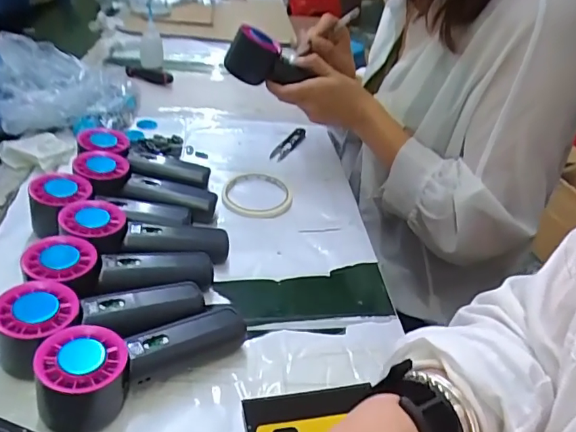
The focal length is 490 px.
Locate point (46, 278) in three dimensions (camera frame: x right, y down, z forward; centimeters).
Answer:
(-18.9, 4.9, 38.3)

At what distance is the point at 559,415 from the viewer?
265mm

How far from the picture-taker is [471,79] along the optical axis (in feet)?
1.716

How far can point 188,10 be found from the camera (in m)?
1.407

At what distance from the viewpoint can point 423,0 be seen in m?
0.556

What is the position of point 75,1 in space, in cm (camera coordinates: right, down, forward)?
(-56.6, -57.0, 129.8)

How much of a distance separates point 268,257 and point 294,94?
7.99 inches

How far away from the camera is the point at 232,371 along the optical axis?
0.395 meters

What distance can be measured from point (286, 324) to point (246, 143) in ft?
1.146

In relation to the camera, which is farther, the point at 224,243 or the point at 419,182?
the point at 419,182

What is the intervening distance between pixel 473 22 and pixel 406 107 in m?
0.122

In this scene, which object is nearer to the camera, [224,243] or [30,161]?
[224,243]

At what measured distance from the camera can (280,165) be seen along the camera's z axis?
0.683 metres

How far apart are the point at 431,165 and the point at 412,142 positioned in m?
0.036

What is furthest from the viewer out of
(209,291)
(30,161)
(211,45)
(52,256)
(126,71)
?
(211,45)

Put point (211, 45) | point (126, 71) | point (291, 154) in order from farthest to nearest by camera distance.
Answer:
point (211, 45)
point (126, 71)
point (291, 154)

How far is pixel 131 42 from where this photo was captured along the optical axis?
981mm

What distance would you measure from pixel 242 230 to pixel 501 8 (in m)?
0.358

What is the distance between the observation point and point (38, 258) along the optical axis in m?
0.395

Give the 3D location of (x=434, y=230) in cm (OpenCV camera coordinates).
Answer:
(16.8, 1.7, 55.9)

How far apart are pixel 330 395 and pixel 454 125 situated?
0.341 metres

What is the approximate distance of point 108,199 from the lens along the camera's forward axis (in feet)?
1.639

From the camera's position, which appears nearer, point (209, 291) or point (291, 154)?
point (209, 291)
